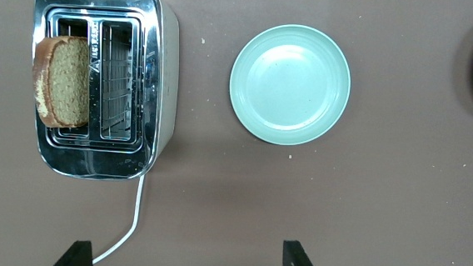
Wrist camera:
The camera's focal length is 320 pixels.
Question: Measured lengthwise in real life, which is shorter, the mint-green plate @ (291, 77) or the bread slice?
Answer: the bread slice

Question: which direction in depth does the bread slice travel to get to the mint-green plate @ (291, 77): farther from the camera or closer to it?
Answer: farther

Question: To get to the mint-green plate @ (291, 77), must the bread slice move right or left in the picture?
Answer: right

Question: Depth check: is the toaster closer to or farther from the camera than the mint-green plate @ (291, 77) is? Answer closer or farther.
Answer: closer

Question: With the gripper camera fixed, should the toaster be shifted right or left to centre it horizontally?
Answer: right

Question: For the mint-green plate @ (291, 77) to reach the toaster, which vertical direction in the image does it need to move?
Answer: up

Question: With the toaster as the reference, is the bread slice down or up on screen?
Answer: down

